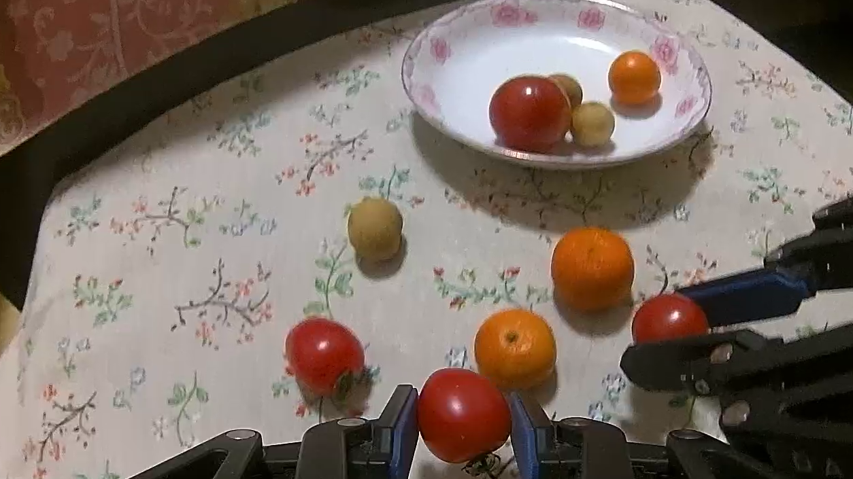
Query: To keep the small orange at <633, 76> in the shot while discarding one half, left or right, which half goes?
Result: left
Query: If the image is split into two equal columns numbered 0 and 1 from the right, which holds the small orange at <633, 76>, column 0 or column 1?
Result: column 0
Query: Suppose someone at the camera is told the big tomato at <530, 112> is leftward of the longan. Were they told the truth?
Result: no
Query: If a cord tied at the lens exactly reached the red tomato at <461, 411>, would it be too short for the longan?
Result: yes
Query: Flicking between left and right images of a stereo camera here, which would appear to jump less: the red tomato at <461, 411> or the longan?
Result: the longan
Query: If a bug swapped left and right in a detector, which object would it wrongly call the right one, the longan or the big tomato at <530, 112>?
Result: the longan
